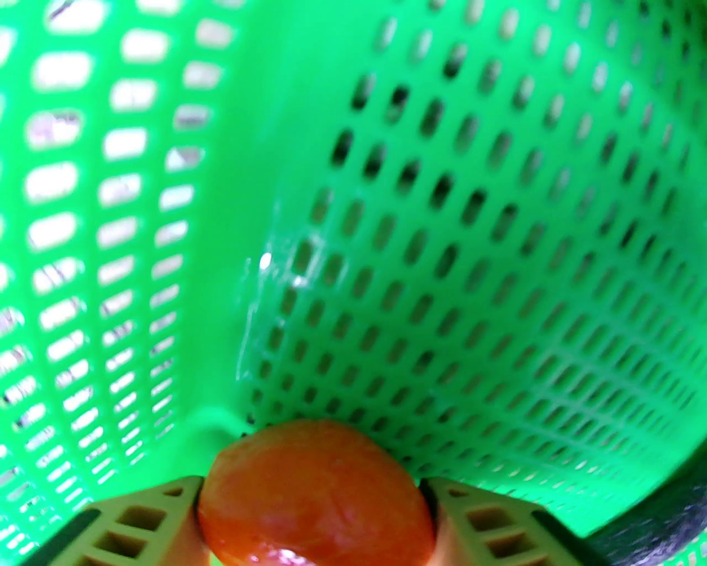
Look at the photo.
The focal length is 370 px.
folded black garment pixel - Folded black garment not found.
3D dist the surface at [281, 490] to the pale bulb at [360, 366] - No pale bulb in view.
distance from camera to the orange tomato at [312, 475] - 0.068 metres.
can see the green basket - Yes.
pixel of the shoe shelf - Not in frame.
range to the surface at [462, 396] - 0.083 metres.
